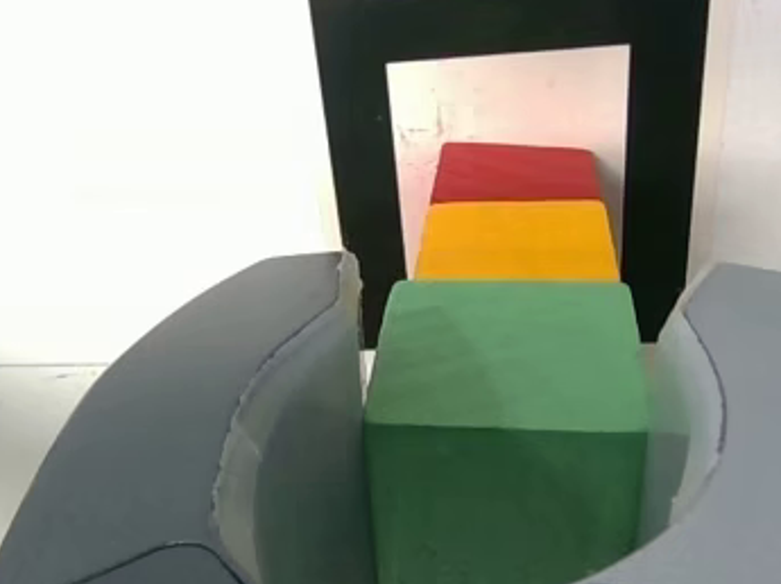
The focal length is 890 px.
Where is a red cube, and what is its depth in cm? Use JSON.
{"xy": [519, 175], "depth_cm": 22.0}
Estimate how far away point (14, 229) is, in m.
0.271
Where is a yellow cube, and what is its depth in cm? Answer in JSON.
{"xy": [519, 243], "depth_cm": 18.5}
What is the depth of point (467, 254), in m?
0.184
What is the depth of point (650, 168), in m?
0.234
